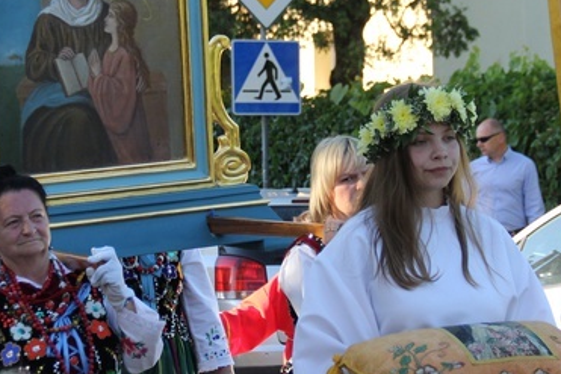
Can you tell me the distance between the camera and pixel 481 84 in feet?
52.5

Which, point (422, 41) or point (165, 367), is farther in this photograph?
point (422, 41)

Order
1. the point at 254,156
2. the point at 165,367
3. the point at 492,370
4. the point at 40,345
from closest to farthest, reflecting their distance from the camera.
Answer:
the point at 492,370 < the point at 40,345 < the point at 165,367 < the point at 254,156

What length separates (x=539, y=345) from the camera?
13.7 feet

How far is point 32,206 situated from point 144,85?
640mm

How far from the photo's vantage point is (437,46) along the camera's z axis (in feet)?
78.4

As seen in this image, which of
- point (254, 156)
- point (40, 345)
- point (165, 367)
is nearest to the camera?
point (40, 345)

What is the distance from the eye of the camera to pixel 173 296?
645cm

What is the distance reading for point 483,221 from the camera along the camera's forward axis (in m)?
4.59

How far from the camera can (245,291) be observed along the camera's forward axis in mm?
10869

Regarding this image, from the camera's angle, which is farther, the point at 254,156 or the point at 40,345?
the point at 254,156

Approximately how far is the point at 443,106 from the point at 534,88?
34.6 ft

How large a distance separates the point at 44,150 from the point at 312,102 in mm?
15211

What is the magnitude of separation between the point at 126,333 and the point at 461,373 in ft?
4.30

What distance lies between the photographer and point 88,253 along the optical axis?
4.99 metres

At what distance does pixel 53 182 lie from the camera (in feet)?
16.2

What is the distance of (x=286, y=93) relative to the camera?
11.5 m

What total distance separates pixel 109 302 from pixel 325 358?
2.77ft

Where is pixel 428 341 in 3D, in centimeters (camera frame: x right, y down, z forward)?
(37, 39, 413)

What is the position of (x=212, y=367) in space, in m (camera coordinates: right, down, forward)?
(-0.27, 0.70, 6.37)

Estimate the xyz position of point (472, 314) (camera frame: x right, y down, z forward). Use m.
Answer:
(0.51, 0.34, 4.36)

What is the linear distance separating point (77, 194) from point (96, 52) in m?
0.45
